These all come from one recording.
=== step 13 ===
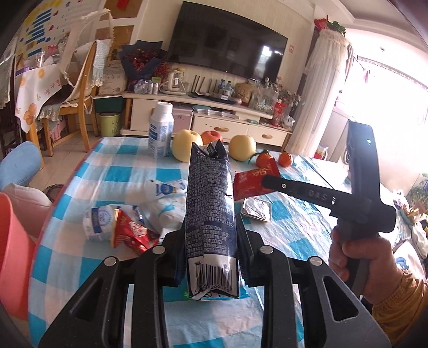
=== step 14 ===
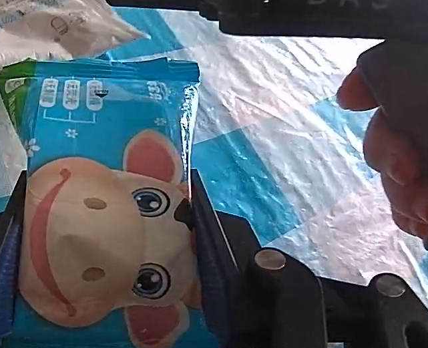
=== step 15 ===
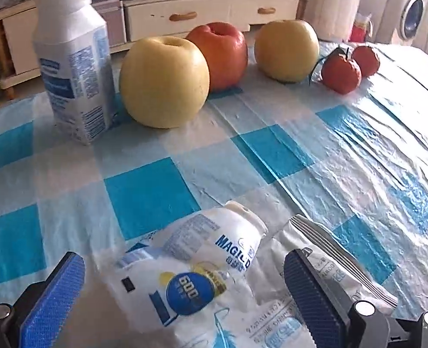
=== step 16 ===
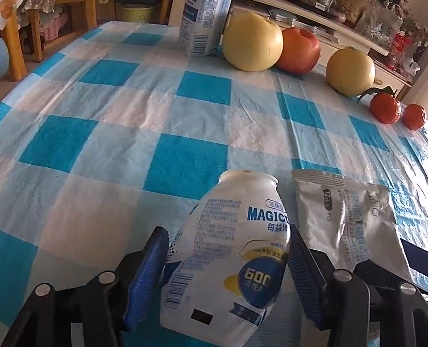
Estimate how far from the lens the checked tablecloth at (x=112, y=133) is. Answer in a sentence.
Its depth is about 175 mm.
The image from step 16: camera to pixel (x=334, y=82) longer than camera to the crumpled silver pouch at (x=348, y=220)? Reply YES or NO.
YES
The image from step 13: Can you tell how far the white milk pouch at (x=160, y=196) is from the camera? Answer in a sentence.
The camera is 260 mm from the white milk pouch at (x=160, y=196).
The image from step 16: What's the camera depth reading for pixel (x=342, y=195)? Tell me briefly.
Close to 159 mm.
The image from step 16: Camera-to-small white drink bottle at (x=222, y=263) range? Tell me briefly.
95 mm.
